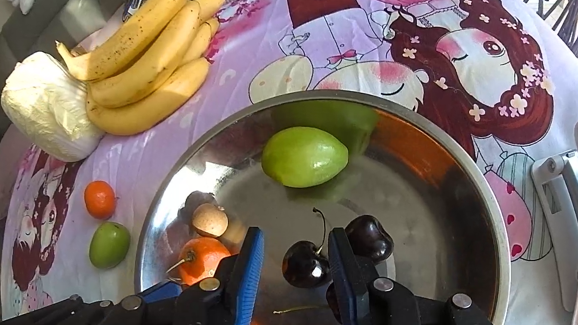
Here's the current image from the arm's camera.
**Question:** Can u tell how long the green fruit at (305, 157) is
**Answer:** 55 millimetres.

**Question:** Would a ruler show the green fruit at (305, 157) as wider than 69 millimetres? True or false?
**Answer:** False.

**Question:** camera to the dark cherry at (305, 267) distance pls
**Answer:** 139 millimetres.

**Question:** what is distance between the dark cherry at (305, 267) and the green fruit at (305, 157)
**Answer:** 64 millimetres.

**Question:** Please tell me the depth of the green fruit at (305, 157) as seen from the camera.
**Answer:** 157 millimetres.

